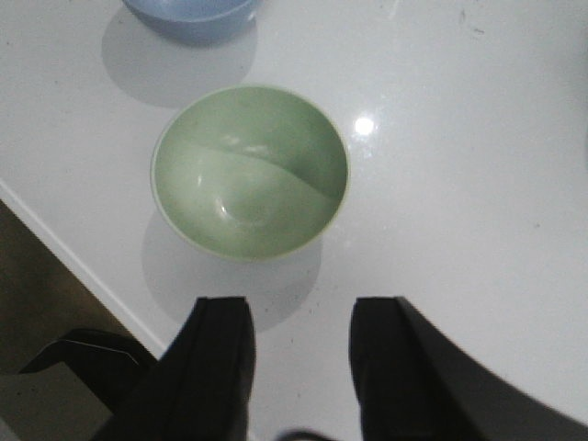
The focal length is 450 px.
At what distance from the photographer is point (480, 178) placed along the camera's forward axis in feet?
1.23

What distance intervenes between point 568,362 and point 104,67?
43.6cm

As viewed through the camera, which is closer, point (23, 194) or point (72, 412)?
point (23, 194)

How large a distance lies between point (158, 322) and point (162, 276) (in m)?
0.03

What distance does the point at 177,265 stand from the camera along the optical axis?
13.44 inches

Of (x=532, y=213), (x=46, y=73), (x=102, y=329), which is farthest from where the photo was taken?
(x=102, y=329)

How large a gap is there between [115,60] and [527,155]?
0.36 m

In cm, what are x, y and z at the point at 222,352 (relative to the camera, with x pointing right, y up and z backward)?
(-1.3, -2.8, -8.8)

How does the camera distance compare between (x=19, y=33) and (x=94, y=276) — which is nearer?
(x=94, y=276)

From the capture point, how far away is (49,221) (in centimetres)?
35.1

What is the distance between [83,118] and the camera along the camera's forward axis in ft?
1.24

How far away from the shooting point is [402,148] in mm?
382

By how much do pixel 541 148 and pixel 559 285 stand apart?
0.384ft

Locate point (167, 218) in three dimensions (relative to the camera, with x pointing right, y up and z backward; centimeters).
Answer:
(-7.8, -0.5, -28.8)

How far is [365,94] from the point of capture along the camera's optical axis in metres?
0.40

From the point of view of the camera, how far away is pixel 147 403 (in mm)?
76

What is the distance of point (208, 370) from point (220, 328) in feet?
0.04

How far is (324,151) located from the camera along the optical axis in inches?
12.88

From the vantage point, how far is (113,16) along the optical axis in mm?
415

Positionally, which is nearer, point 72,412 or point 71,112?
point 71,112

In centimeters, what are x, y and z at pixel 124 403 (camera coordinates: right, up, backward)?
(-2.8, -3.3, -7.7)

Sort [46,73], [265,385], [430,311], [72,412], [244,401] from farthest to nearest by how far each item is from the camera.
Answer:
[72,412]
[46,73]
[430,311]
[265,385]
[244,401]

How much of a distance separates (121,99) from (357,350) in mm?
352
